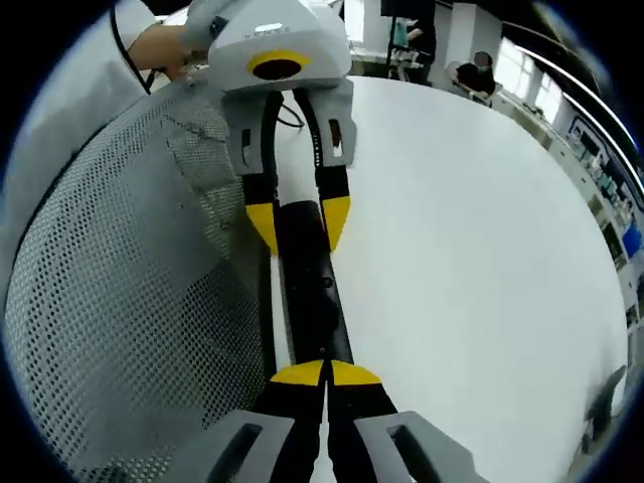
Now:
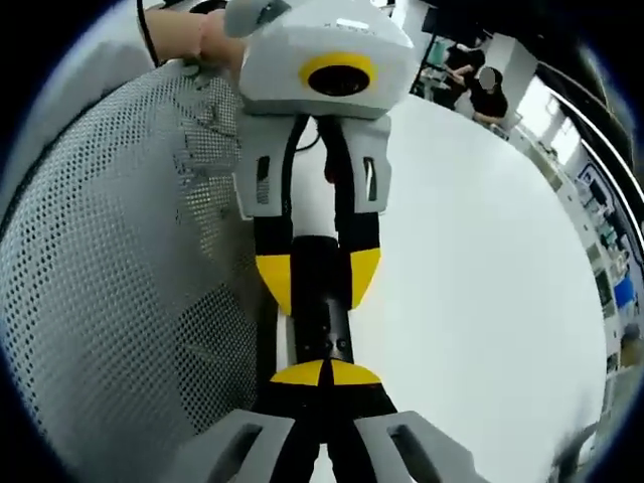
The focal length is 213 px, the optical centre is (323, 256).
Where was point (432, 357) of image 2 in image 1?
[427, 292]
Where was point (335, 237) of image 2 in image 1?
[316, 201]
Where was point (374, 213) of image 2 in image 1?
[342, 166]
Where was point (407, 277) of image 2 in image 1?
[389, 224]
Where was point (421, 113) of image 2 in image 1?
[393, 93]
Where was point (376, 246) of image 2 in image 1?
[346, 194]
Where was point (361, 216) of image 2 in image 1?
[330, 169]
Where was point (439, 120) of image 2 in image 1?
[412, 96]
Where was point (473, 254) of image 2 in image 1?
[455, 200]
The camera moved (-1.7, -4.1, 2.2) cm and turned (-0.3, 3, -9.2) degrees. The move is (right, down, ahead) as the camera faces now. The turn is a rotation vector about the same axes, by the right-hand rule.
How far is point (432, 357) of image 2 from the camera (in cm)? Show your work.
Match in image 1: (427, 292)
Lens distortion: too large to triangulate
Estimated depth ≈ 14.4 cm
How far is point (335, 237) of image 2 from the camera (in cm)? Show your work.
Match in image 1: (316, 201)
Lens distortion: small
Without the rotation = (316, 201) rotated by (0.3, -3, 9.2) degrees = (314, 198)
Parallax in y = 198 - 237 = -39 px
Pixels from centre = 198 - 256 = -58 px
Depth = (focal length × move down - pixels from centre × move ahead) / parallax = (213 × (-4.1) - (-58) × 2.2) / (-39) = (-873.3 - (-127.6)) / (-39) = -745.7 / (-39) = 19.1 cm
